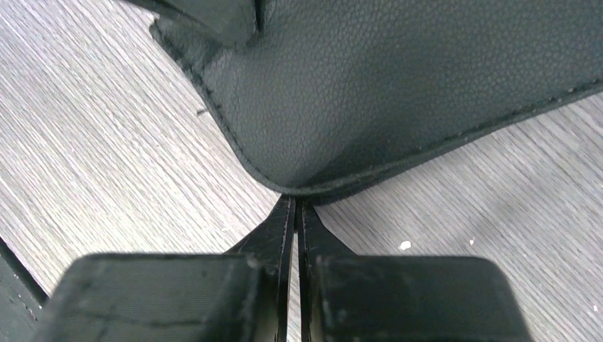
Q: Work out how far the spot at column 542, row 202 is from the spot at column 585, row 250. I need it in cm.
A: Looks like 2.6 centimeters.
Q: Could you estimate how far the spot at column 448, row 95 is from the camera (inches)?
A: Close to 4.5 inches.
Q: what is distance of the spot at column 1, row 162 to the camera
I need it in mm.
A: Approximately 191 millimeters.
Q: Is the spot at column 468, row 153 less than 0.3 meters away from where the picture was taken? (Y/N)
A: Y
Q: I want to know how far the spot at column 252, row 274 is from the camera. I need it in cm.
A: The camera is 4.1 centimeters from the spot at column 252, row 274.
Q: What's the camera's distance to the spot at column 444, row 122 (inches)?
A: I'd say 4.6 inches.
